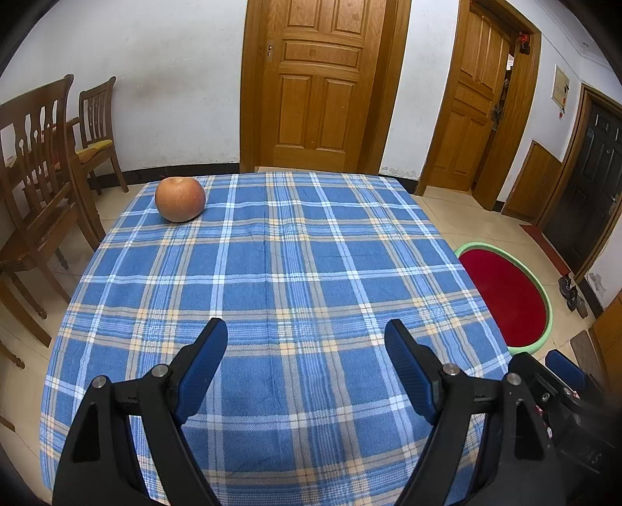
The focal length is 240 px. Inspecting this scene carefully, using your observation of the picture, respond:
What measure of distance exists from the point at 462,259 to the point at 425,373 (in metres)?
0.41

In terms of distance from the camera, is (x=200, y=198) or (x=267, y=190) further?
(x=267, y=190)

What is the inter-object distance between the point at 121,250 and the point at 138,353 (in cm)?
17.1

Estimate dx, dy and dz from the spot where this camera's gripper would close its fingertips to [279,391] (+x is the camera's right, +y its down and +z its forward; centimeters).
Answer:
(-2.3, 7.4, 4.1)

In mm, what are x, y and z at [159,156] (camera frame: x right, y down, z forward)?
(-1075, -732, 1381)

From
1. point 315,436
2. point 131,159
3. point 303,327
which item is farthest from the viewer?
point 131,159

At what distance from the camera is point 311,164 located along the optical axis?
1.77m

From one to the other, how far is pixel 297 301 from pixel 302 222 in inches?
5.22

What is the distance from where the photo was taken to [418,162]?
1.54m

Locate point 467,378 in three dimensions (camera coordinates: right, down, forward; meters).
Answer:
(0.055, 0.042, 0.062)

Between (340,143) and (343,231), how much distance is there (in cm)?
157.1

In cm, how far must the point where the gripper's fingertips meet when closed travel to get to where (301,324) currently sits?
9.5

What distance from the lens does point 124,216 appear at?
0.32 metres

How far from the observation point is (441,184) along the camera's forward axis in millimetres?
1887

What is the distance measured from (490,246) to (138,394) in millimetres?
543

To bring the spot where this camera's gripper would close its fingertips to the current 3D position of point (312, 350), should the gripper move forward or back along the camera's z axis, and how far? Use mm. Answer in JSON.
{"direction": "forward", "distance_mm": 72}

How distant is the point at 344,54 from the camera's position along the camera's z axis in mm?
1173

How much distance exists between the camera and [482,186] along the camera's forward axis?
1825 millimetres

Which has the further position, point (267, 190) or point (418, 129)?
point (418, 129)

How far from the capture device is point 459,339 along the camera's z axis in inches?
8.46

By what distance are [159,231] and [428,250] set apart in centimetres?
39.4

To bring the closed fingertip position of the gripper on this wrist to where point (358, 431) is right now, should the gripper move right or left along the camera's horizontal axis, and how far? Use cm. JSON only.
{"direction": "right", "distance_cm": 4.0}

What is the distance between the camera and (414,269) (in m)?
0.29

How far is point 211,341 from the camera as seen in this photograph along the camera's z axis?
9.4 cm

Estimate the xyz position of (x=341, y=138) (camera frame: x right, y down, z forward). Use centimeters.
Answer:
(24.7, -89.3, 162.7)

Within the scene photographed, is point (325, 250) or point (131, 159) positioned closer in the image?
point (325, 250)

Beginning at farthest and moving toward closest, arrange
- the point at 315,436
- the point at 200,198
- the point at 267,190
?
the point at 267,190 → the point at 200,198 → the point at 315,436
